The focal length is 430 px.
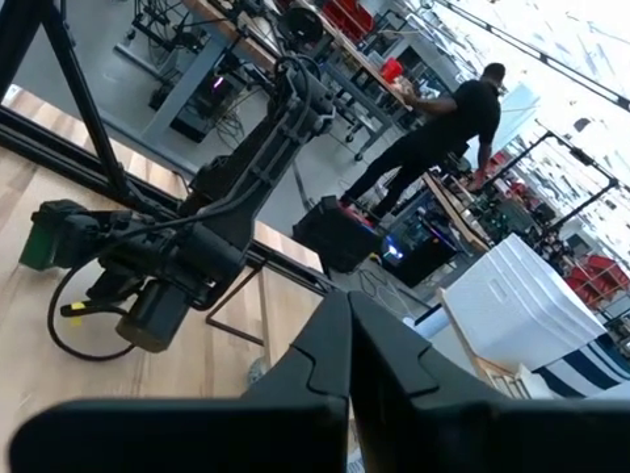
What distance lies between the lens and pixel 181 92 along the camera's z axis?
2099mm

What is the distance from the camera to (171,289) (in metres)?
0.465

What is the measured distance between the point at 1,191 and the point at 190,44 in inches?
71.92

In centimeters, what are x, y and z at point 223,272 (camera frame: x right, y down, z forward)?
(-9.9, 3.9, 46.3)

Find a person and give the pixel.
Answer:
(444, 120)

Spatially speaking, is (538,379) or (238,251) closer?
(238,251)

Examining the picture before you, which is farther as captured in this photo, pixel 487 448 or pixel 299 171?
pixel 299 171

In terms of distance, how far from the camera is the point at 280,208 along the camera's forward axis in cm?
292.7

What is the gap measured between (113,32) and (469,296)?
9.573 feet

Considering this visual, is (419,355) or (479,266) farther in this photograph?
(479,266)

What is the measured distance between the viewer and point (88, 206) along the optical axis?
2.214 feet

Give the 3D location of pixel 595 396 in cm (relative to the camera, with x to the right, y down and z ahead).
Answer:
(103.2, 58.7, 156.6)

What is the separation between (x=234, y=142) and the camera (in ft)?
10.120

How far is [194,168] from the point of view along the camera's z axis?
2.455 meters

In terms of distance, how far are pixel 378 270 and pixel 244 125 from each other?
62.20 inches

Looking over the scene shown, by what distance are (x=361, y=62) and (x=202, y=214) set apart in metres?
4.639

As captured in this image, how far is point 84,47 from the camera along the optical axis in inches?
98.91

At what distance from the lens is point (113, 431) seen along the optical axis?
0.034 metres
